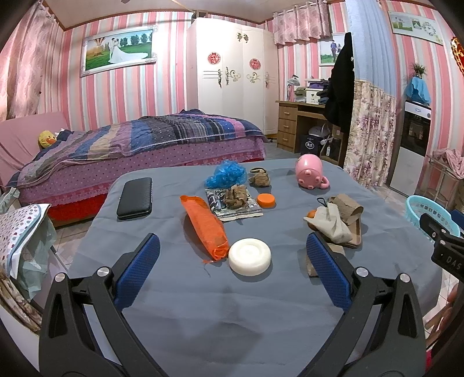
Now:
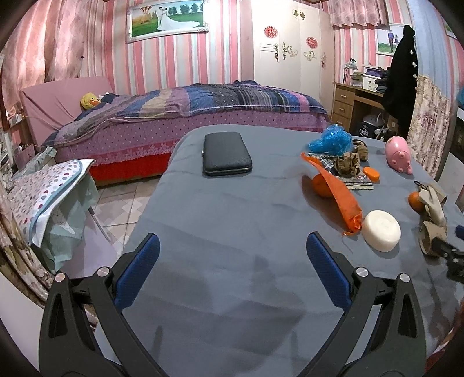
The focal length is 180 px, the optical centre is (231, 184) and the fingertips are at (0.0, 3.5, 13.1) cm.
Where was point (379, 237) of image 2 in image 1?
[239, 263]
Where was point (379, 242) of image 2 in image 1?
[238, 268]
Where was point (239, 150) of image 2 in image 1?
[145, 195]
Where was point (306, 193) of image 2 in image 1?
[186, 228]
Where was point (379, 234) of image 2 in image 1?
[239, 261]
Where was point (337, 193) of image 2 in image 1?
[201, 228]
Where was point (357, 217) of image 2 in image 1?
[220, 247]
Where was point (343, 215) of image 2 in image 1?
[206, 247]
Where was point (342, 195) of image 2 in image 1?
[207, 229]
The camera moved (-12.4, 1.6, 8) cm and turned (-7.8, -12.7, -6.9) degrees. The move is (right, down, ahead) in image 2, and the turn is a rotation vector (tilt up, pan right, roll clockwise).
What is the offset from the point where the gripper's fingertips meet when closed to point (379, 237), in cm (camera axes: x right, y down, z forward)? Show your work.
In image 1: (239, 263)
Lens distortion: too large to triangulate
Estimated depth: about 14.9 cm
Right of the camera: about 17.2 cm
Down from the camera: about 6.1 cm
From the fingertips = (right, down, depth) - fingertips = (17.2, 6.1, 14.9) - (0.0, 3.5, 13.1) = (17.2, 2.6, 1.8) cm
Between the fingers? no
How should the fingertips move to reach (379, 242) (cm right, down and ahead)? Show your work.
In image 1: (238, 268)
Lens distortion: too large to triangulate
Estimated depth: about 14.8 cm
Right of the camera: about 17.2 cm
Down from the camera: about 6.8 cm
From the fingertips = (right, down, depth) - fingertips = (17.2, 6.8, 14.8) - (0.0, 3.5, 13.1) = (17.2, 3.3, 1.7) cm
Between the fingers? no
